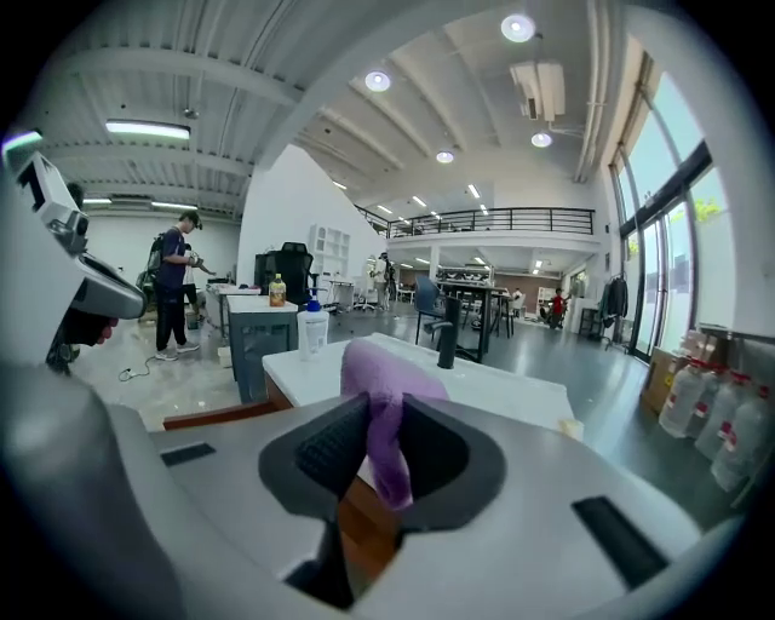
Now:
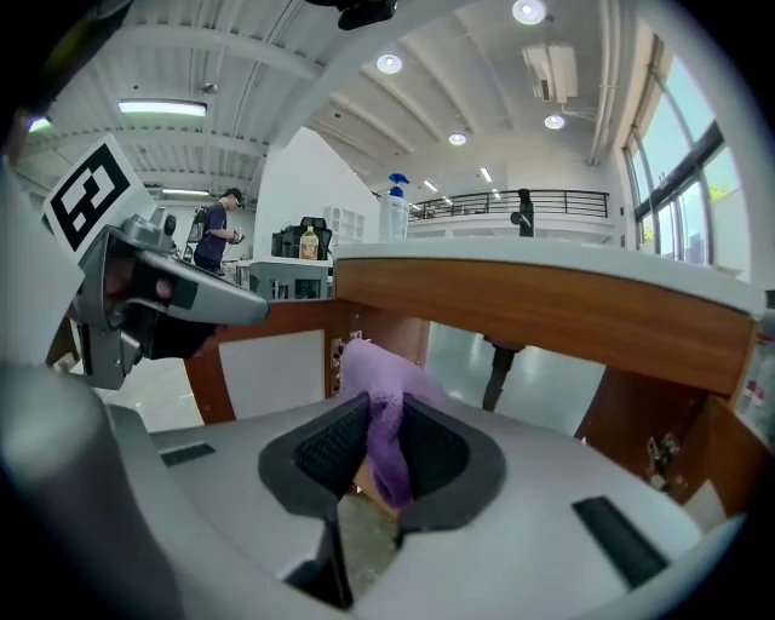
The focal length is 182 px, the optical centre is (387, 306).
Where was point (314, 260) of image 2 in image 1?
[281, 307]
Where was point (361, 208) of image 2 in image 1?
[347, 227]
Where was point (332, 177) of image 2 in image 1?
[318, 196]
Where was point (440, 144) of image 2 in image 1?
[428, 161]
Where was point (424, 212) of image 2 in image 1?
[412, 228]
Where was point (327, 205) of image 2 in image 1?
[313, 223]
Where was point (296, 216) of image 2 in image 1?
[278, 240]
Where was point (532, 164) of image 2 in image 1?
[518, 181]
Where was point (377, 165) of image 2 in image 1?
[367, 180]
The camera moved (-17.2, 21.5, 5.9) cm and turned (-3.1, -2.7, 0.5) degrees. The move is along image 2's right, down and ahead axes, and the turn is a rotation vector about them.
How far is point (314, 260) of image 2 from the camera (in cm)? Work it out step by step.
In image 1: (281, 307)
Lens distortion: too large to triangulate
Estimated depth ≈ 100.3 cm
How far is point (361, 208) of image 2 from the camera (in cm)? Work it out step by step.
In image 1: (347, 227)
Lens distortion: small
With the camera's turn undone = (347, 227) rotated by (3.1, 2.7, -0.5) degrees = (354, 216)
Disparity in y = 216 - 208 = 8 px, too small to triangulate
Estimated depth ≈ 431.1 cm
